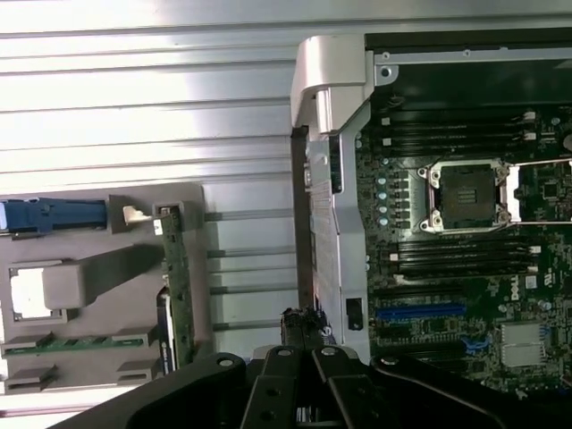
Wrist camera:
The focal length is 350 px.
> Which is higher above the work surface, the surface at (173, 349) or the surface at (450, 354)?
the surface at (173, 349)
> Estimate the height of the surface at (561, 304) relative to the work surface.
15 mm
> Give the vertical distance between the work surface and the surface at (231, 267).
0 mm
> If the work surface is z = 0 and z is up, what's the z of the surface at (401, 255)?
20 mm
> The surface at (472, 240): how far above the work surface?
17 mm
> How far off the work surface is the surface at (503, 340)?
22 mm
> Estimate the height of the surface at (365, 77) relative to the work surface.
167 mm
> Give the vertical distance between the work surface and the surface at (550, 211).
16 mm
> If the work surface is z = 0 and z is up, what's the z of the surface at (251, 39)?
0 mm
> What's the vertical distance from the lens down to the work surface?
378 mm
